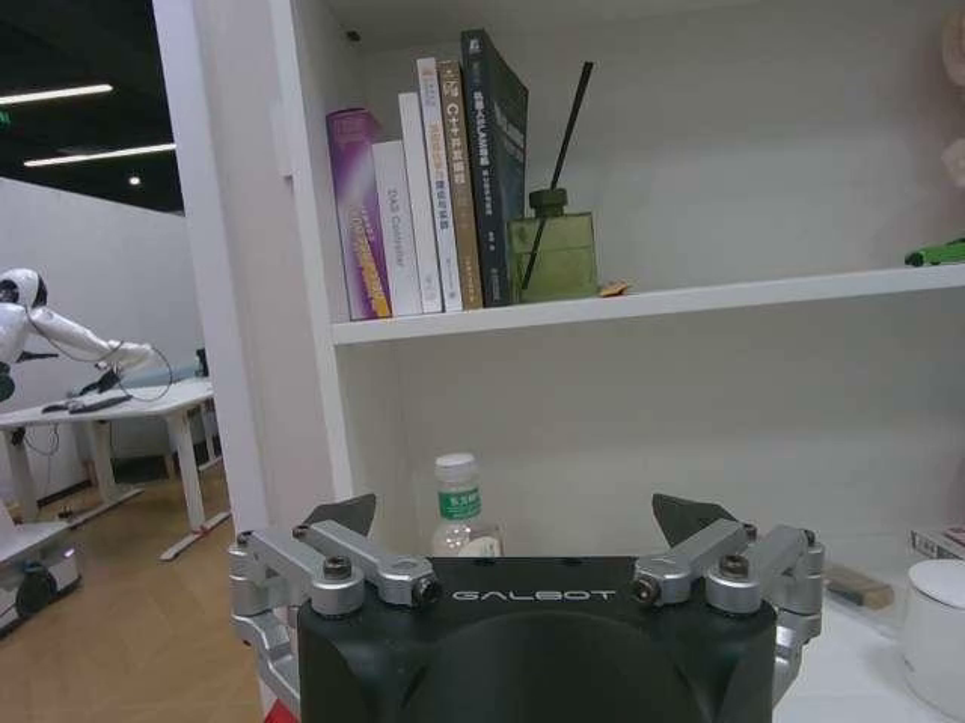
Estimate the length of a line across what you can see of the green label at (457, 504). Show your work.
True span ≈ 4.0 cm
Opposite edges: (439, 506), (479, 502)
Span in pixels = √((479 − 439)² + (506 − 502)²) = 40 px
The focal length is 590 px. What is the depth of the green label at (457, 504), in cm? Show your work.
Distance = focal length × true span ÷ span in pixels = 590 × 4.0 ÷ 40 = 59.0 cm
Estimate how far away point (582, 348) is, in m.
0.765
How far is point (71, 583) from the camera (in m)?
2.614
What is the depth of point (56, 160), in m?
5.807
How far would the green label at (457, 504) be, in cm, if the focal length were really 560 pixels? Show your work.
Distance = focal length × true span ÷ span in pixels = 560 × 4.0 ÷ 40 = 56.0 cm
